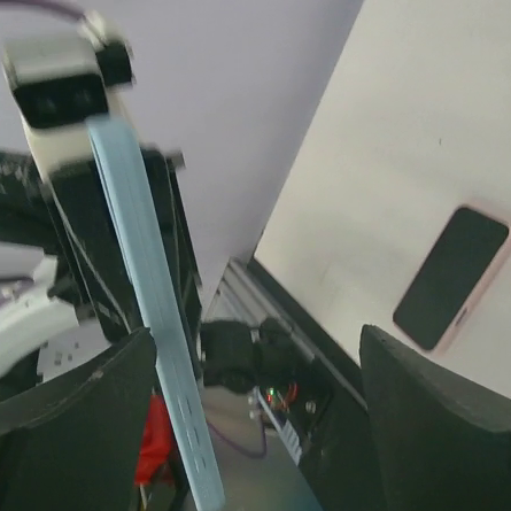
length estimate for the phone seen at (475, 241) (inches):
5.6
the phone seen at (475, 241) distance from lens (inches):
16.8
